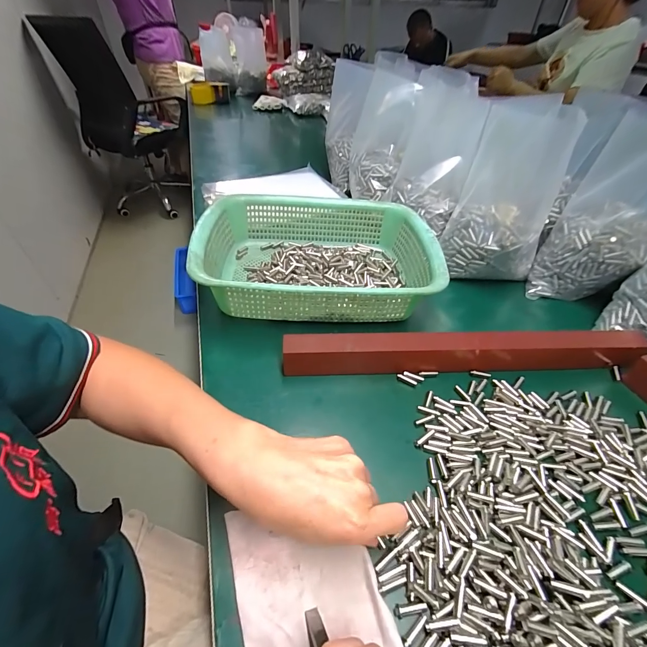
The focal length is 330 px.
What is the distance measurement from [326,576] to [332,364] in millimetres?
175

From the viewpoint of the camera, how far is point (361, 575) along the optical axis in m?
0.225

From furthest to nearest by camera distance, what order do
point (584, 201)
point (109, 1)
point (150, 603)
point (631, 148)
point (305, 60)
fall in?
1. point (109, 1)
2. point (305, 60)
3. point (584, 201)
4. point (631, 148)
5. point (150, 603)

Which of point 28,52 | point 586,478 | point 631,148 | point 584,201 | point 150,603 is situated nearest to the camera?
point 586,478

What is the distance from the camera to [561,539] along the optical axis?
0.793 feet

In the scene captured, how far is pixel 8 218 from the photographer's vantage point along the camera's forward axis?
3.958ft

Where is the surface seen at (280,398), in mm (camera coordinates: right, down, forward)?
(-44, 75, 332)

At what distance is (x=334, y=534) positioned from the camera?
198 millimetres

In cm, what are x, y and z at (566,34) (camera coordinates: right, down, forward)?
(79.7, -94.9, 108.6)

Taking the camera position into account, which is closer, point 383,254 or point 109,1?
point 383,254

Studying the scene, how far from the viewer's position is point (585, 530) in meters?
0.250

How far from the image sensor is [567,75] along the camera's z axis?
1034mm

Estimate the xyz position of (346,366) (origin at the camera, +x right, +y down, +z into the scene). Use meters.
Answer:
(0.024, 0.045, 0.347)

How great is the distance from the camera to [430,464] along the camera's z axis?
28.5 centimetres

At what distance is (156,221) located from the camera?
2206 millimetres

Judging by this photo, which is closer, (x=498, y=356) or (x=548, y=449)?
(x=548, y=449)

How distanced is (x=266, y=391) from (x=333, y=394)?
0.223ft

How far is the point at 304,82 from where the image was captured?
1.276m

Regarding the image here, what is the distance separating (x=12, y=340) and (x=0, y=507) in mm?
112

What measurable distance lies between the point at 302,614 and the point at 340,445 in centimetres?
10.4

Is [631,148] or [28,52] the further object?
[28,52]

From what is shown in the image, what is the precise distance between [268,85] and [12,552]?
5.990 feet

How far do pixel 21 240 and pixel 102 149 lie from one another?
924 millimetres
